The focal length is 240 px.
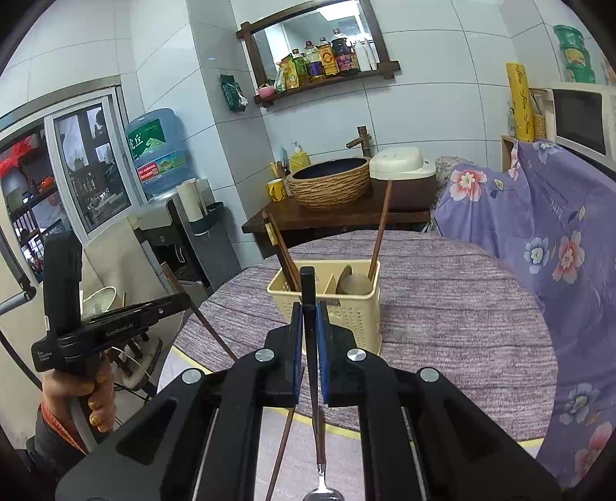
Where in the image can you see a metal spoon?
(322, 486)

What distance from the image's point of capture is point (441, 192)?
715 millimetres

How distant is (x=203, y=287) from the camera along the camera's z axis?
3.370 feet

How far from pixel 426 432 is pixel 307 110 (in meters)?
1.299

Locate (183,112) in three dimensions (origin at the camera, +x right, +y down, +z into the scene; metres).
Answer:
(-0.595, -0.645, 0.871)

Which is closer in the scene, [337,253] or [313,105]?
[337,253]

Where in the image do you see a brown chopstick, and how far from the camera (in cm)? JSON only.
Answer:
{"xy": [283, 443], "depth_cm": 24.0}

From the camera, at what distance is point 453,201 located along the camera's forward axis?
66.4 centimetres

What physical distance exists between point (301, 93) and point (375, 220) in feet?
2.618

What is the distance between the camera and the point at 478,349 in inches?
10.75

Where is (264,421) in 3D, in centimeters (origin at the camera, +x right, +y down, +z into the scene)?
(-6.6, 25.5, 28.0)

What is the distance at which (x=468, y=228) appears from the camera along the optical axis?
0.633m

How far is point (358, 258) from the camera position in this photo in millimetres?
584

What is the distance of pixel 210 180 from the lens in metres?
1.037

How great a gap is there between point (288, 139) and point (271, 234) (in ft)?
3.454

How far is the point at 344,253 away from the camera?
62.0 cm

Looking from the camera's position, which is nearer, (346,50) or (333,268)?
(333,268)

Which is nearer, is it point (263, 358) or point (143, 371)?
point (263, 358)

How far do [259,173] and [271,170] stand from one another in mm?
121

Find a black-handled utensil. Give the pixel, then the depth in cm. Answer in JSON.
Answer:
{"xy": [308, 285], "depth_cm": 12.2}
